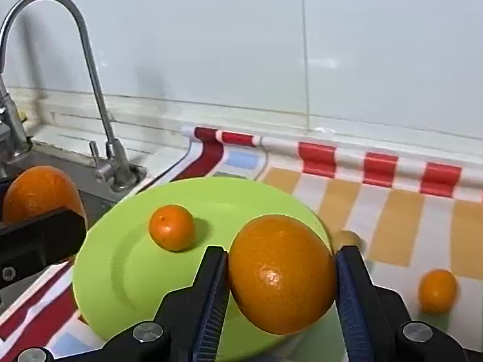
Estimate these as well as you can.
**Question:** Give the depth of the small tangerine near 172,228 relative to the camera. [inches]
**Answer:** 13.0 in

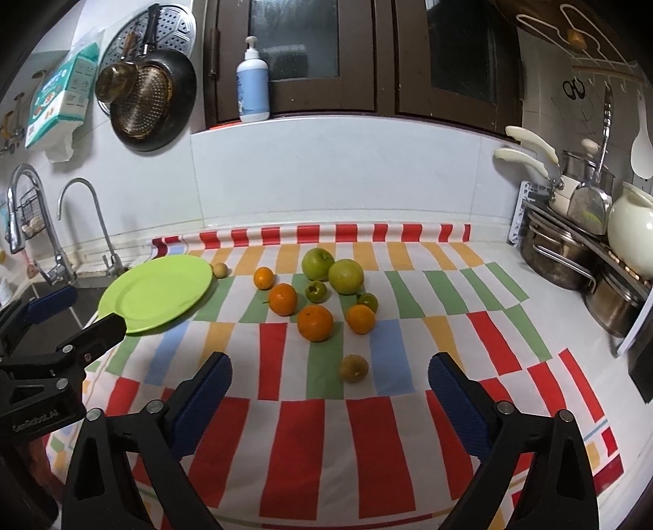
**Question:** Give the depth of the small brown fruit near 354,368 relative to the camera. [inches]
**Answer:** 9.1 in

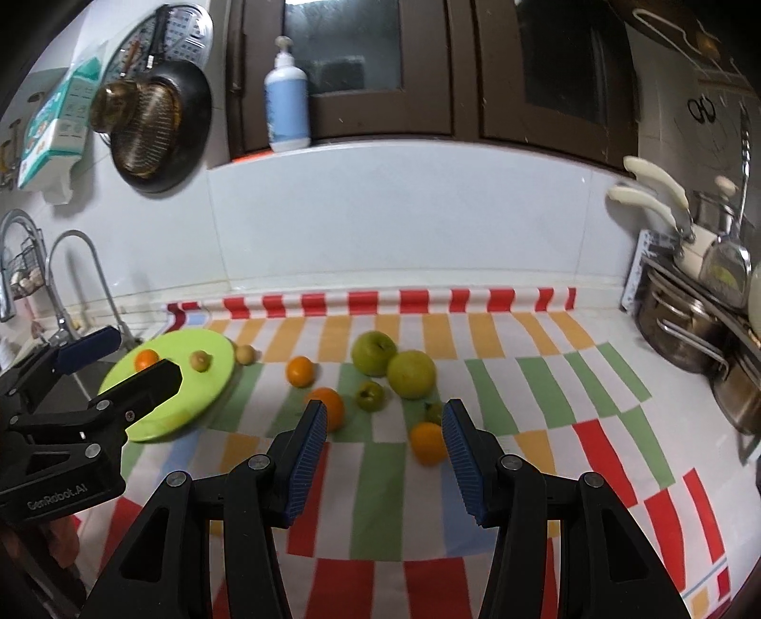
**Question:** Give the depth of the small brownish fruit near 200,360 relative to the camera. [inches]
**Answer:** 12.6 in

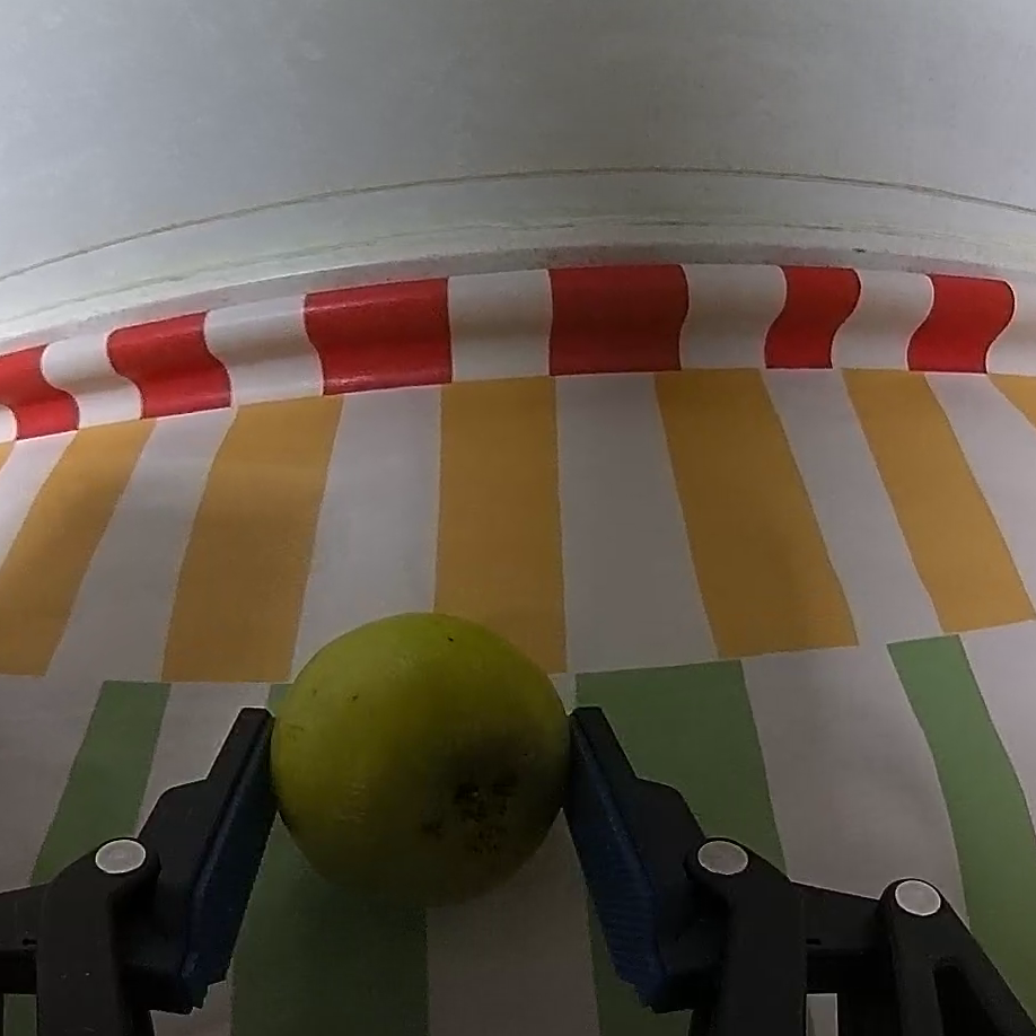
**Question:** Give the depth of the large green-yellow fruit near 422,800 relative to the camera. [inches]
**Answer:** 3.7 in

